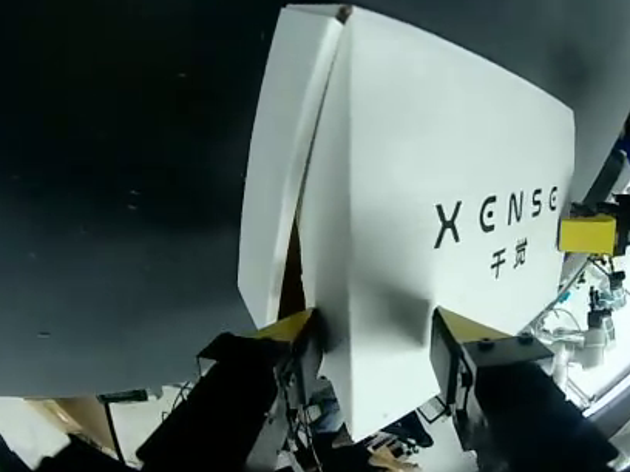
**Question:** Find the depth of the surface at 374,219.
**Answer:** 9.5 centimetres

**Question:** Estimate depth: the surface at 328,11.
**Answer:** 7.4 centimetres

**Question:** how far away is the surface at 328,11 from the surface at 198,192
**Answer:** 8.5 centimetres

